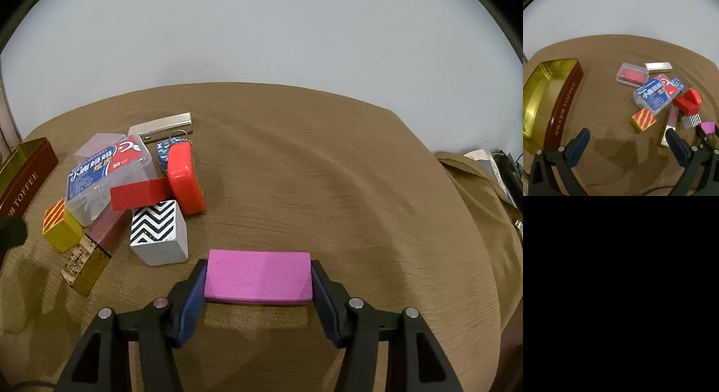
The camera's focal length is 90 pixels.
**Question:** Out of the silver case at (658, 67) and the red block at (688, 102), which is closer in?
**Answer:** The red block

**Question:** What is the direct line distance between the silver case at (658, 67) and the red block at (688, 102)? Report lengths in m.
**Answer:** 0.126 metres

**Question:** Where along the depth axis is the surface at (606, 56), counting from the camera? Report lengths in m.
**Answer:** 0.273 metres

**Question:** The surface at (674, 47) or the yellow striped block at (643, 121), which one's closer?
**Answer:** The yellow striped block at (643, 121)

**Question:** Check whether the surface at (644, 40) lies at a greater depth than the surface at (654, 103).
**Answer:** Yes

